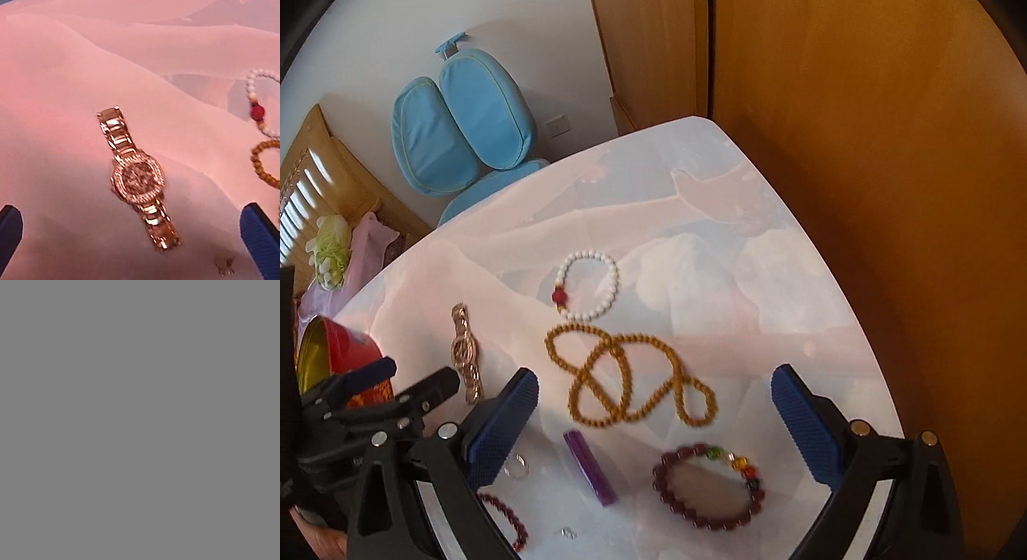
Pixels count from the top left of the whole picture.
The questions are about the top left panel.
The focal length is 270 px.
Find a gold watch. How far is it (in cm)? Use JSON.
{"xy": [139, 181], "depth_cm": 17.1}
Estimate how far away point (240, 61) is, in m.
0.211
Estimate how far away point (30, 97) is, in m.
0.178
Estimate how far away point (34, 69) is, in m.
0.184
